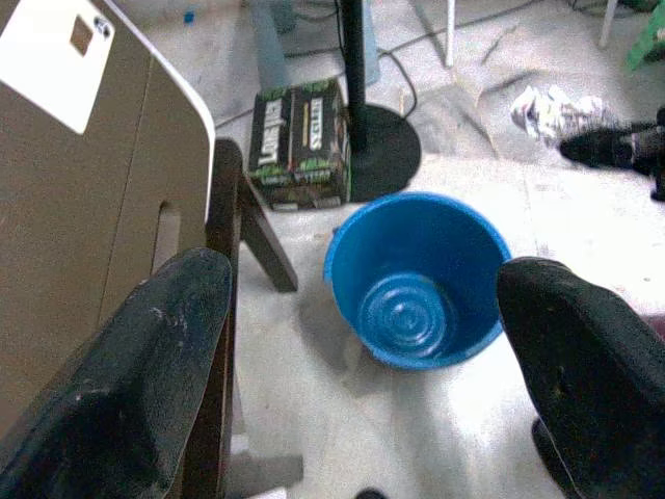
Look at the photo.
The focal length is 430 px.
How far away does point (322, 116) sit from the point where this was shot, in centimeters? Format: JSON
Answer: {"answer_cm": 85.9}
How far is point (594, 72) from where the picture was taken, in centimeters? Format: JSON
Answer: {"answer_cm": 103.9}
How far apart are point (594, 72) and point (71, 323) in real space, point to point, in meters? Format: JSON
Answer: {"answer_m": 1.237}
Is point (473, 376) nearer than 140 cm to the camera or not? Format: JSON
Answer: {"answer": true}
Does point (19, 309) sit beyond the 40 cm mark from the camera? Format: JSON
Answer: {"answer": false}
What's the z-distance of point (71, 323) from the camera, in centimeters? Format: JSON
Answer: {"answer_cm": 21.1}
